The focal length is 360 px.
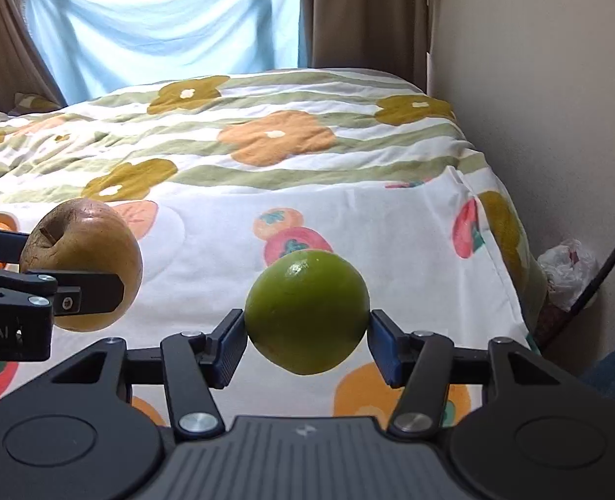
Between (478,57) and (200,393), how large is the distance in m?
1.191

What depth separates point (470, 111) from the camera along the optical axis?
1.051 meters

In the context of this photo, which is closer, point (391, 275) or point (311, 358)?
point (311, 358)

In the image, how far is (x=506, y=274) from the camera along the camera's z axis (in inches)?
9.04

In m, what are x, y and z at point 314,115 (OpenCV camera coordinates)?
(0.020, -0.356, 0.927)

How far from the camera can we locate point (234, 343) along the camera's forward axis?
0.118m

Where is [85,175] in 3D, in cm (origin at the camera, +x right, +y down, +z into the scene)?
(-57.2, -18.5, 80.6)

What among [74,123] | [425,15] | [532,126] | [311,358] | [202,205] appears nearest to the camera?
[311,358]

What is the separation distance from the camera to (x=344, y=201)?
0.365m

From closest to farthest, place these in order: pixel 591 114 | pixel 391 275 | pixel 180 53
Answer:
pixel 391 275, pixel 591 114, pixel 180 53

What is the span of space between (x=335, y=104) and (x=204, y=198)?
2.370ft

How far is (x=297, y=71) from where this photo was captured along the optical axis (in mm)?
1140

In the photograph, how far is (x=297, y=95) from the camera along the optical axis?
3.339ft

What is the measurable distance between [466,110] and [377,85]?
1.030ft

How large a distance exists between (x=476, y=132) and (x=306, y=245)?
3.206 ft

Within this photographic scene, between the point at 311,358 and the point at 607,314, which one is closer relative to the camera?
the point at 311,358

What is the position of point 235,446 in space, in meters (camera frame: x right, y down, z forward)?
(-0.012, 0.032, 0.052)

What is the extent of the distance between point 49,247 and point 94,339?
5.04 inches

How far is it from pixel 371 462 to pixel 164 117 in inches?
44.67

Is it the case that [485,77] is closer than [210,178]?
No

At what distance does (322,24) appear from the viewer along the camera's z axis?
1.220 m

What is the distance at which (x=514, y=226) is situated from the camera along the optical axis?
0.581 m

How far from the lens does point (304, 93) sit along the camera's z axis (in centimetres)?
102.8
